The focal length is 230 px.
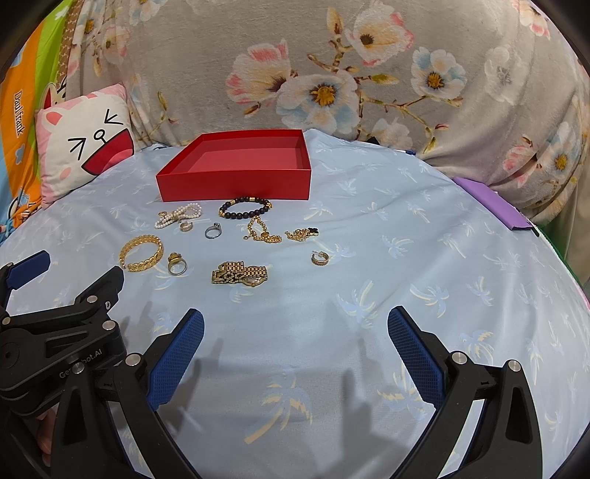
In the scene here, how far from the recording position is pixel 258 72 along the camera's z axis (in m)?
0.456

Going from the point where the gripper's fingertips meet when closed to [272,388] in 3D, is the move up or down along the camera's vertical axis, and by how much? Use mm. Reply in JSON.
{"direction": "down", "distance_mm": 55}

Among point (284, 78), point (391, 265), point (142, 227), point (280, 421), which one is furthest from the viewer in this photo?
point (284, 78)

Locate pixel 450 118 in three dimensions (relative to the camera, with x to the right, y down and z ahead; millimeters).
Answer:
(431, -362, 454)

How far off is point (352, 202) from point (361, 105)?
1.172 feet

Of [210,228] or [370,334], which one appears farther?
[210,228]

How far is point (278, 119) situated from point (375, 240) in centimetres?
48.0

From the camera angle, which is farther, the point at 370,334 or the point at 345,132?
the point at 345,132

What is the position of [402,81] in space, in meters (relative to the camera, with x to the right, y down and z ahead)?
(0.272, -0.428, 0.422)

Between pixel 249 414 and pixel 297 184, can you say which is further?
pixel 297 184

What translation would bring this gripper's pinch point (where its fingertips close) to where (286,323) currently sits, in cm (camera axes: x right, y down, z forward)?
(-0.9, 2.2, 4.2)

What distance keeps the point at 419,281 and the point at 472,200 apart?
40.3 centimetres

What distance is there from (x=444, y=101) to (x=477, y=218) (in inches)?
13.58

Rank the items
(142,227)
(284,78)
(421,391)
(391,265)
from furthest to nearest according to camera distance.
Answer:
(284,78) > (142,227) > (391,265) > (421,391)

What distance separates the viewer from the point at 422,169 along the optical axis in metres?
0.487

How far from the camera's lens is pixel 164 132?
0.577 meters

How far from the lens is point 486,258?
0.253m

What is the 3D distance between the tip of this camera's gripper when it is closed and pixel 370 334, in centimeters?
7.5

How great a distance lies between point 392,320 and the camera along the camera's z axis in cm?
10.7

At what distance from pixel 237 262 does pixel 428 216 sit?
1.029 feet

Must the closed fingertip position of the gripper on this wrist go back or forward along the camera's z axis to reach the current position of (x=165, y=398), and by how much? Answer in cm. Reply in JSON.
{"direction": "back", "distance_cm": 6.9}

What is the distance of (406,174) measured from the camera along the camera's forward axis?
0.453 metres

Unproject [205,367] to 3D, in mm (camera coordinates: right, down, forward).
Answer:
(-63, 83, 135)

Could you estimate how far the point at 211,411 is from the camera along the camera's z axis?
0.361 feet

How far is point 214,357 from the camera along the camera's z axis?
0.142 metres

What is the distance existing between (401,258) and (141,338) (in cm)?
27.1

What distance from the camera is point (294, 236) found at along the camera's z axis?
10.34 inches
